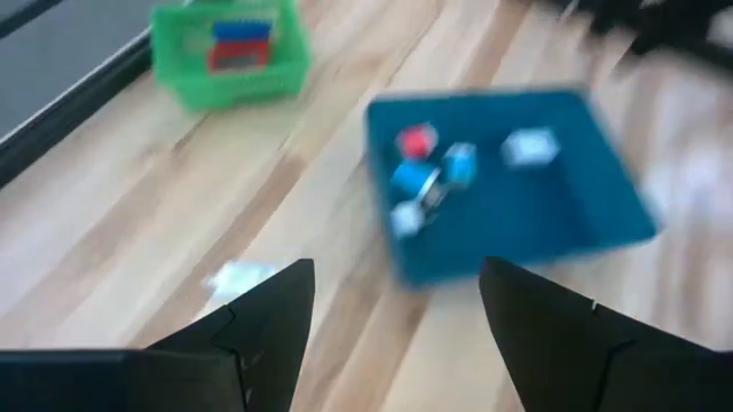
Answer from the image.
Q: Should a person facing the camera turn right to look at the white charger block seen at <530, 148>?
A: no
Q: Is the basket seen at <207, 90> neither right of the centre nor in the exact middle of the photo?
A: yes
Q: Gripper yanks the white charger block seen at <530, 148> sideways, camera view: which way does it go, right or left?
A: left
